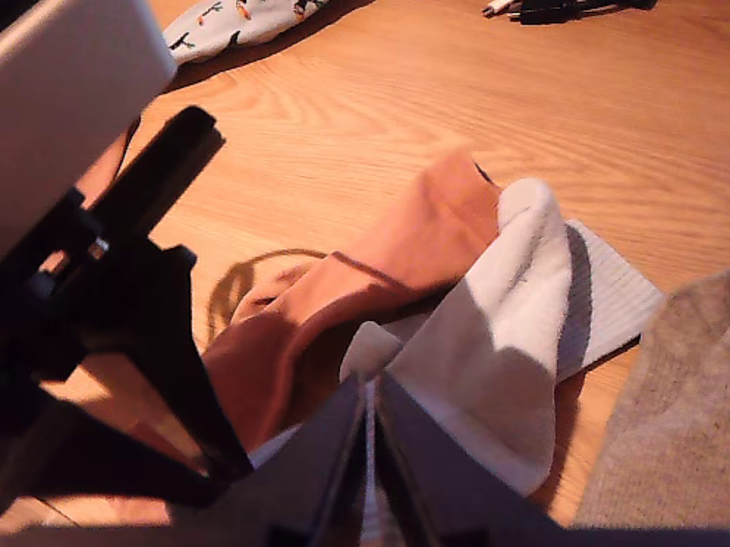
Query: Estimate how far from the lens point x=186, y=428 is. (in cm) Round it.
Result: 19
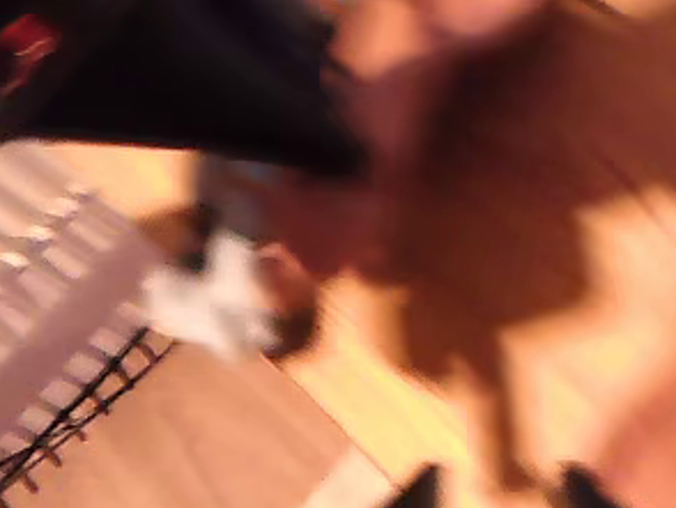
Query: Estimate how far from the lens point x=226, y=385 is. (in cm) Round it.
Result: 135
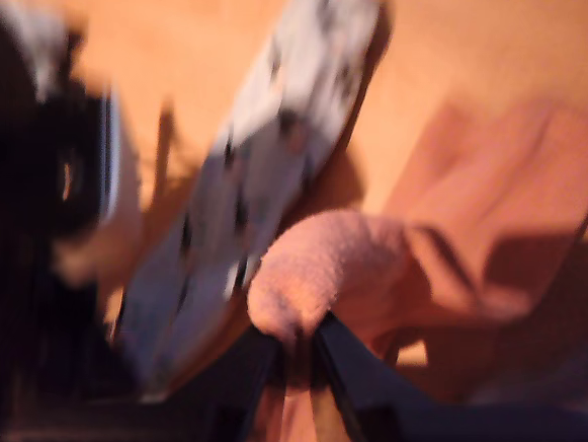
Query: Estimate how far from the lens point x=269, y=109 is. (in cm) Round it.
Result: 27
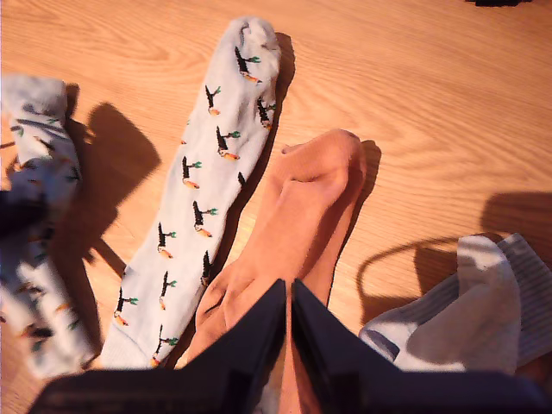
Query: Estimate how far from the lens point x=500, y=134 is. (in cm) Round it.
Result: 28
